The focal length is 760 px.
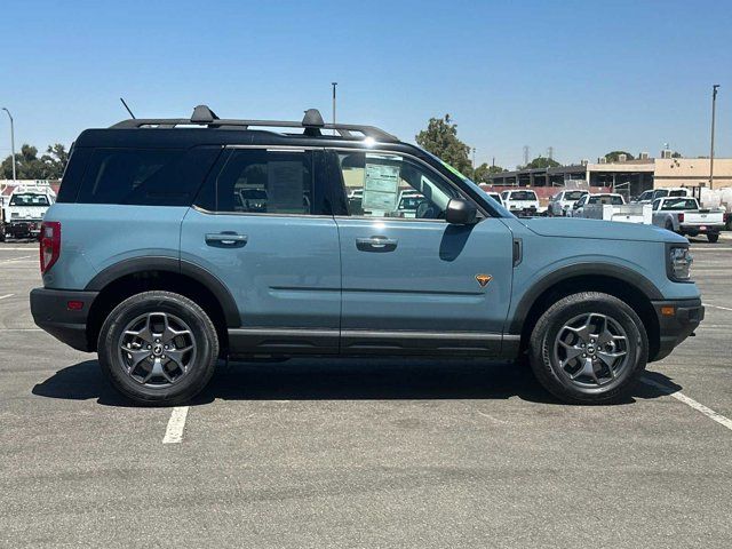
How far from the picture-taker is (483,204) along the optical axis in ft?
18.7

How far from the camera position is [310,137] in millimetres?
5758

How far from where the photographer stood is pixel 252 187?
5684 millimetres

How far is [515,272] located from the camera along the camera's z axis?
5594 mm

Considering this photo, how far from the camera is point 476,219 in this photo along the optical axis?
5613 millimetres

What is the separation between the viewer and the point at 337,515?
3779mm

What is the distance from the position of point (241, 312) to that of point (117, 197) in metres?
1.27

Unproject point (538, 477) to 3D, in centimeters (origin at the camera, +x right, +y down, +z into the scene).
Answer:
(97, 115, 428)

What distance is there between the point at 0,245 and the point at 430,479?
88.1 feet

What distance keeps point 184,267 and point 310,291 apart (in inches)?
36.7

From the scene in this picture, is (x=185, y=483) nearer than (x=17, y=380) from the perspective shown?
Yes

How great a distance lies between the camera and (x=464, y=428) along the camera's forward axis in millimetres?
5191

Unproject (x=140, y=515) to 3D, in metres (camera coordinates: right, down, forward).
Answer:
(-1.13, 1.20, 3.77)

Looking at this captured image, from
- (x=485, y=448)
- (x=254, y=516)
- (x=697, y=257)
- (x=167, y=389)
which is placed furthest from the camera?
(x=697, y=257)

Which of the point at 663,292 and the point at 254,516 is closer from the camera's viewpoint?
the point at 254,516

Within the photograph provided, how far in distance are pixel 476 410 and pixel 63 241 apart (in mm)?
3294

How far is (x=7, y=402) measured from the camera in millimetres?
5809

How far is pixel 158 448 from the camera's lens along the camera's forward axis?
4.74 m

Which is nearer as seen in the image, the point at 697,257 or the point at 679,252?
the point at 679,252

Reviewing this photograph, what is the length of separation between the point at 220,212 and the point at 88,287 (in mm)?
1108

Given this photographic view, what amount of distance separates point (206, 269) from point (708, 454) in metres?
3.58

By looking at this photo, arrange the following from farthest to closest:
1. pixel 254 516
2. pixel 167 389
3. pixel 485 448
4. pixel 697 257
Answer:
pixel 697 257 → pixel 167 389 → pixel 485 448 → pixel 254 516

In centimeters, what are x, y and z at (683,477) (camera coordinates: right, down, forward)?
(180, 115, 430)
